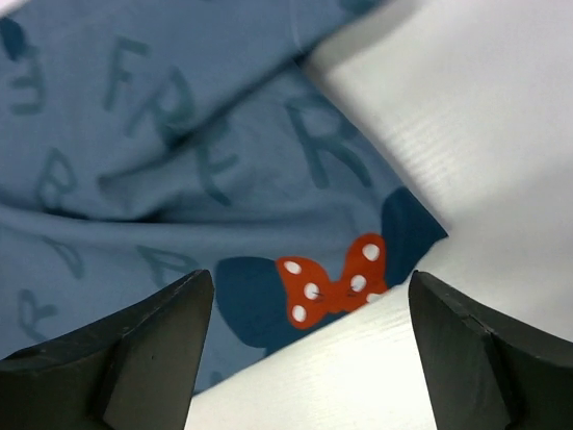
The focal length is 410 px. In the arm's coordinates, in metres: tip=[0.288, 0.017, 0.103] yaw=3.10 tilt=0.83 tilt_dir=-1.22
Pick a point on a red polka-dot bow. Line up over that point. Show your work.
Red polka-dot bow: at (328, 280)
Spot straight below the gripper: (374, 241)
Gap right in the picture: about -0.030 m
Gap up in the picture: about -0.025 m
Picture right, in the arm's axes = (cos(yaw), sin(yaw)) = (cos(3.10), sin(3.10)) = (-0.999, 0.042)
Picture up, in the arm's axes = (-sin(yaw), cos(yaw)) = (-0.042, -0.999)
Move = gap right * picture right + gap up * picture up = -0.030 * (-0.999, 0.042) + (-0.025) * (-0.042, -0.999) = (0.031, 0.024) m
Goal = tip + move = (0.288, 0.017) + (0.031, 0.024) = (0.319, 0.041) m
Distance to move = sqrt(0.031^2 + 0.024^2) = 0.039 m
Lined up before moving (within 0.02 m)? 0.039 >= 0.02, so no
